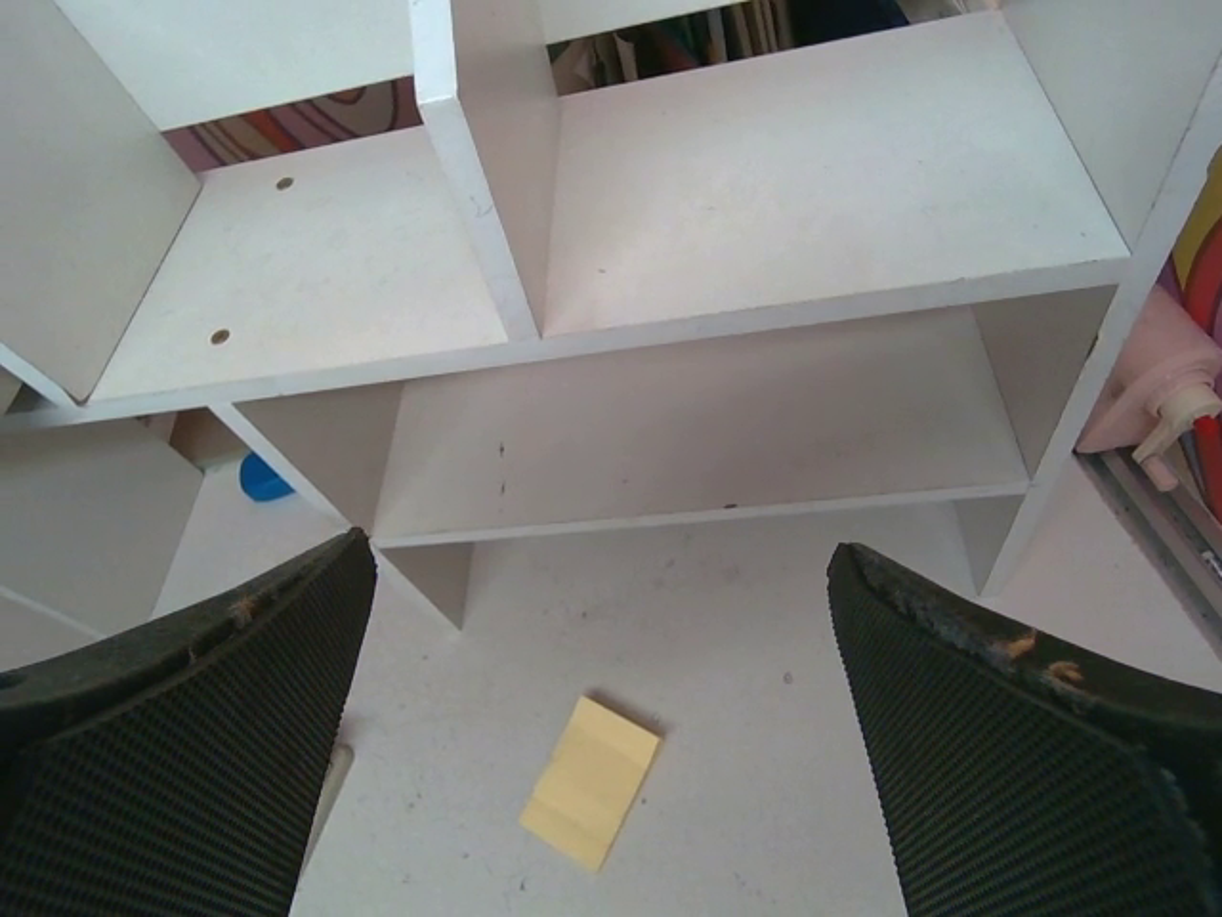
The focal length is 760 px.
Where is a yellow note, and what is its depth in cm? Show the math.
Location: (590, 780)
Edge pixels: (557, 849), (624, 714)
Size in pixels = √((624 − 557)² + (849 − 714)²) = 151 px
Actual size ≈ 7.7 cm
Depth = focal length × actual size / size in pixels = 760 × 7.7 / 151 = 38.8 cm
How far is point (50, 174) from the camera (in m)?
0.287
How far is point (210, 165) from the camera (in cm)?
41.9
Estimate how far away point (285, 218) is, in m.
0.333
